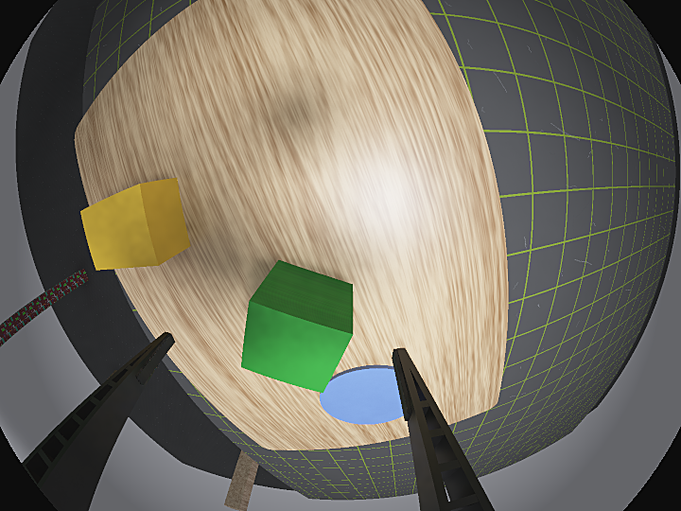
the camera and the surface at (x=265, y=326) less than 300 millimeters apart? Yes
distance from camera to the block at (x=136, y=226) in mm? 106
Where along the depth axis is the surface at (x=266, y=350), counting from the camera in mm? 113
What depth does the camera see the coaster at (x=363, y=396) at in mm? 190
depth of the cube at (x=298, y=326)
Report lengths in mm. 106
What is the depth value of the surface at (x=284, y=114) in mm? 117
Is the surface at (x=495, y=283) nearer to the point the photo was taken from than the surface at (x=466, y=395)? Yes
